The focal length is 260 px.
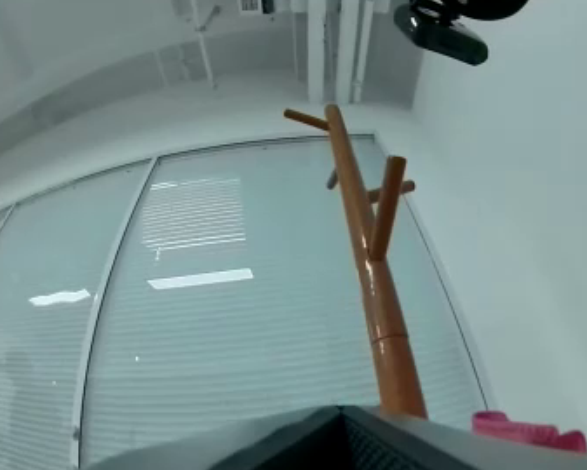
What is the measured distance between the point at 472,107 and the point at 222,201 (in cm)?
100.6

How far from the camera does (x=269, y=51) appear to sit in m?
1.676

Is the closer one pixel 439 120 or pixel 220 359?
pixel 220 359

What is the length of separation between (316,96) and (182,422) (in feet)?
4.988

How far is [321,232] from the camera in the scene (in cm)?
82.8

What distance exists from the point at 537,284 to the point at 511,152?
0.436 meters

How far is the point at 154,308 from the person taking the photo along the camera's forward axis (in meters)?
0.698

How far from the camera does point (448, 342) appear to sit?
558 millimetres

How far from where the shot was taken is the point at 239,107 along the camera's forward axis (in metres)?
1.419

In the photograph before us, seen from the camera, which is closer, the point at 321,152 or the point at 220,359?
the point at 220,359

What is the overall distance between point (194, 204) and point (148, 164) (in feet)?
1.375

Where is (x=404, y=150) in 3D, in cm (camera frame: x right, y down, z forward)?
(48.3, -39.2, 110.3)

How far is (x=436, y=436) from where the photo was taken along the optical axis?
6.1 cm

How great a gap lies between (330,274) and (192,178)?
2.266 feet

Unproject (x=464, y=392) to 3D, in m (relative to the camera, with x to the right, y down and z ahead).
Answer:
(0.401, 0.370, 0.469)

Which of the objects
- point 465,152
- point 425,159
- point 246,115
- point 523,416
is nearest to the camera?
point 523,416

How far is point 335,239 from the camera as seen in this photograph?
0.808 metres

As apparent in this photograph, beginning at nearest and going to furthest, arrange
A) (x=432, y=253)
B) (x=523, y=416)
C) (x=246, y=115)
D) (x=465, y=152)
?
(x=523, y=416) < (x=432, y=253) < (x=465, y=152) < (x=246, y=115)

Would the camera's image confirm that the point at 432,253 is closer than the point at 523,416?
No

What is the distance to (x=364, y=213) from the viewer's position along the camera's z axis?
260 millimetres

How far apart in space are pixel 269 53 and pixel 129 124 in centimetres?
98.8

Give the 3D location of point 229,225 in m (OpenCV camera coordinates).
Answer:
(-0.211, -0.033, 0.875)

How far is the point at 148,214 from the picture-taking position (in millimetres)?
944
